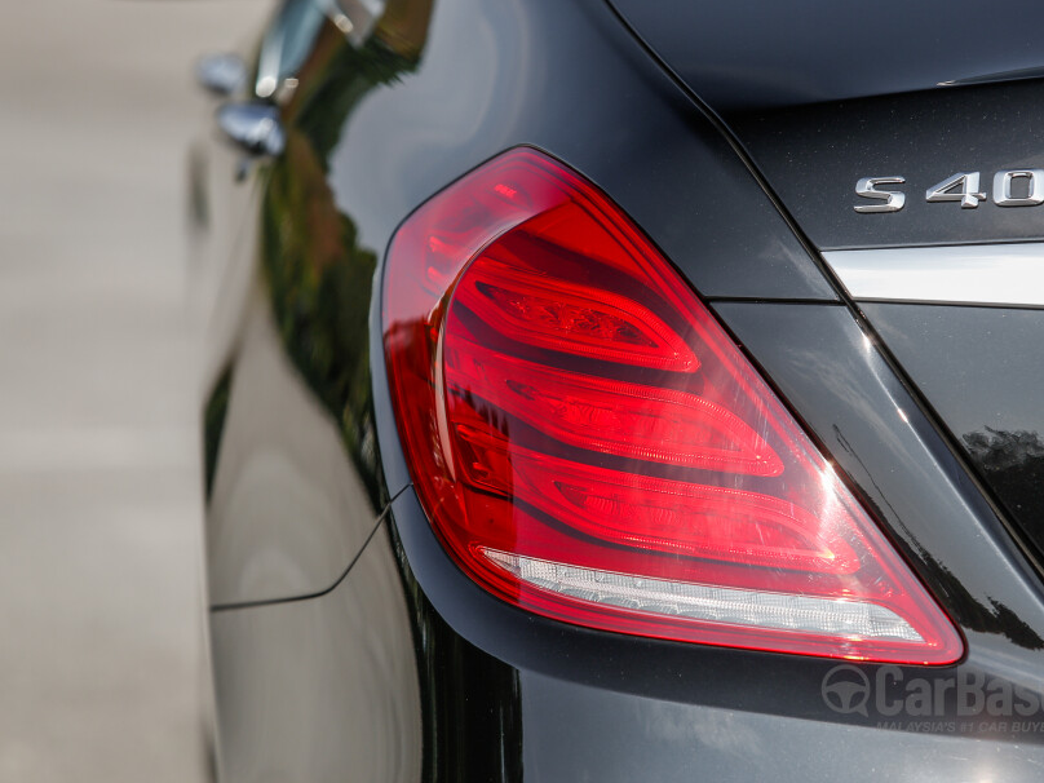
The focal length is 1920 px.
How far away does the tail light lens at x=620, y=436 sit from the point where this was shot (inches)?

48.3 inches

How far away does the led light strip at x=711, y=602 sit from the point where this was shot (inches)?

48.1 inches

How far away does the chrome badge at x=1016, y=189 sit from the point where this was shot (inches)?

46.7 inches

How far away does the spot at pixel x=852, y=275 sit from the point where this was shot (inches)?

47.1 inches

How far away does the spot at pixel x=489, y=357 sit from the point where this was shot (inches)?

48.9 inches

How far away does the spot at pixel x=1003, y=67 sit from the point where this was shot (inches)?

47.9 inches

